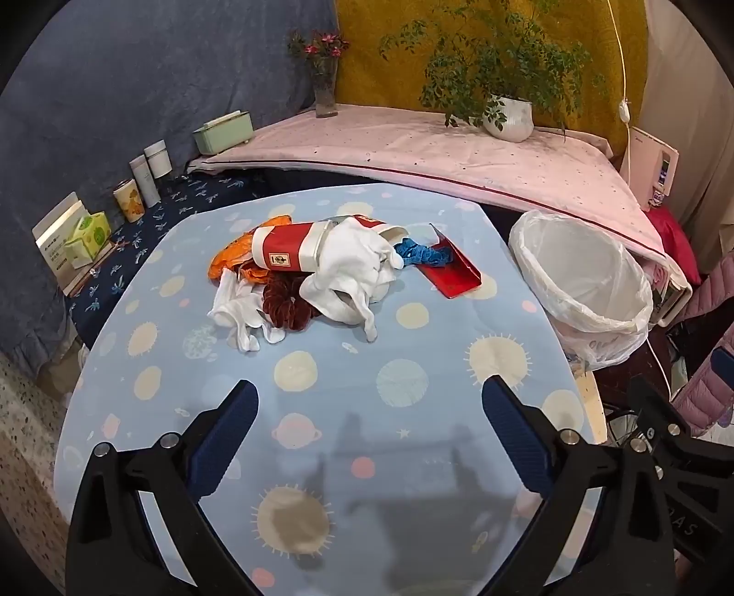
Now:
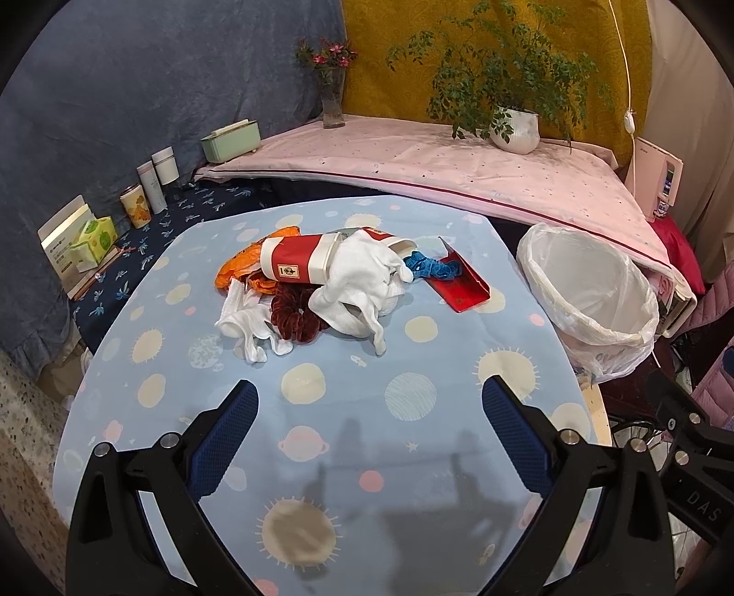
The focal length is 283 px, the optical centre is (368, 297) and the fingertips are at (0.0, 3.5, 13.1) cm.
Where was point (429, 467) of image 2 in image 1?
[420, 453]
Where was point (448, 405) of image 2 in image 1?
[441, 393]
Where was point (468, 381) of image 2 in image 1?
[459, 368]
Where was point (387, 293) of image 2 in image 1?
[377, 280]
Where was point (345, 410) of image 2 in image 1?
[337, 396]
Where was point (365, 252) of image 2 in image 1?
[355, 240]
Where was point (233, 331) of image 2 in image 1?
[226, 321]
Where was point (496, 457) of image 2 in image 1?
[488, 443]
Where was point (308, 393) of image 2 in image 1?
[301, 380]
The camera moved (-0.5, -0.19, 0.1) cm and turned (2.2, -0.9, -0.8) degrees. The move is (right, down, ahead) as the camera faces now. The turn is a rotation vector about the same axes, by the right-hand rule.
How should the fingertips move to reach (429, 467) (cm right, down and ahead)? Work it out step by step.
Same point in image 1: (420, 453)
Lens distortion: too large to triangulate
Depth ≈ 19.2 cm
Right of the camera ≈ 4.8 cm
Down from the camera ≈ 13.5 cm
From the fingertips = (right, down, depth) - fingertips = (4.8, 13.5, 19.2) - (0.0, 3.5, 13.1) = (4.8, 10.0, 6.1) cm
Between the fingers? no
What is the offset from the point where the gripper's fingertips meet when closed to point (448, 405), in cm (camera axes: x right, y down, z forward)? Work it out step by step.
Same point in image 1: (441, 393)
Lens distortion: small
Without the rotation = (441, 393) rotated by (-2.2, 0.9, 0.8) degrees = (445, 407)
Disparity in x = 445 - 448 = -3 px, too small to triangulate
Depth ≈ 23.1 cm
Right of the camera ≈ 7.2 cm
Down from the camera ≈ 9.6 cm
From the fingertips = (right, down, depth) - fingertips = (7.2, 9.6, 23.1) - (0.0, 3.5, 13.1) = (7.2, 6.1, 10.0) cm
Between the fingers? no
